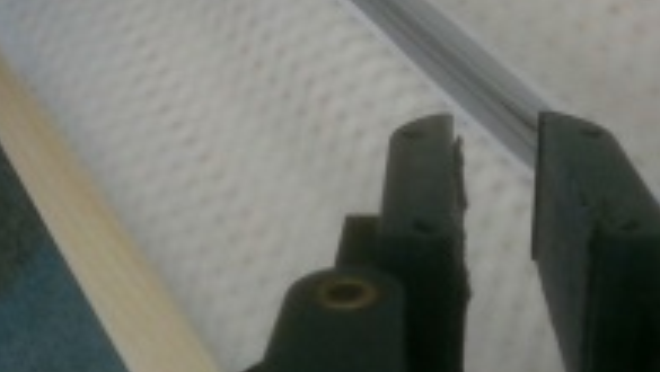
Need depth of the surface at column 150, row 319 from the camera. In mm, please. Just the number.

203

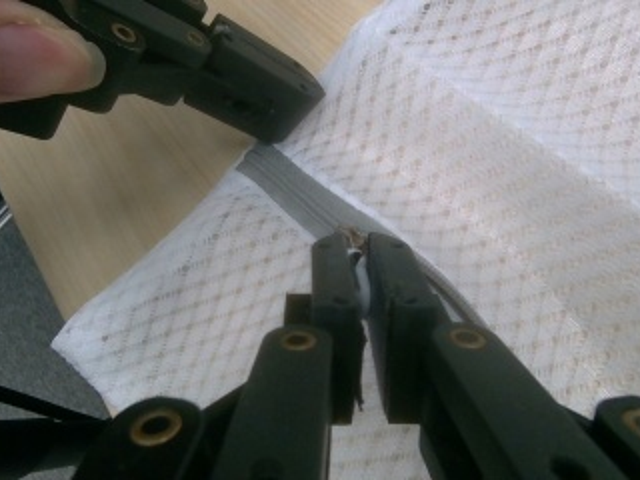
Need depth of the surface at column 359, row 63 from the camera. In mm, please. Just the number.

149

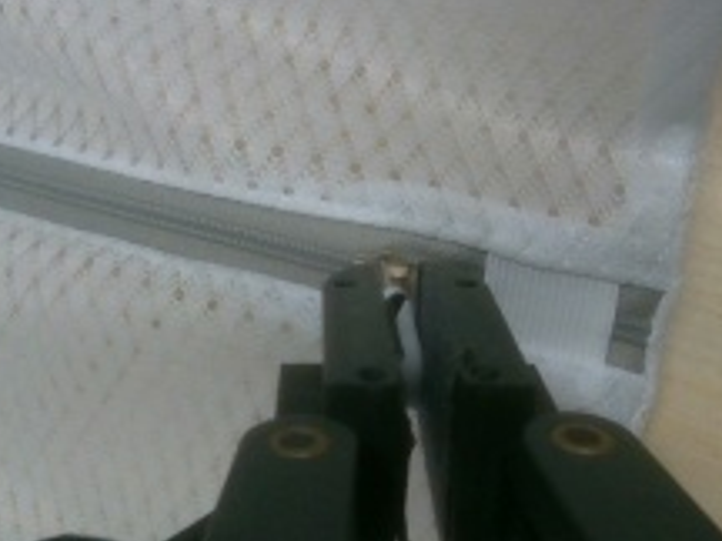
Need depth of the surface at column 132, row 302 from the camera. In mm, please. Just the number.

165

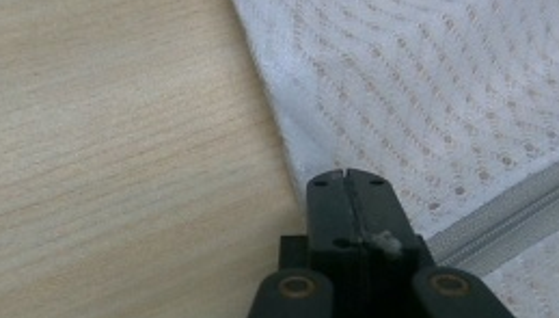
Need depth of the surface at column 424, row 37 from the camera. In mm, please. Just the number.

123

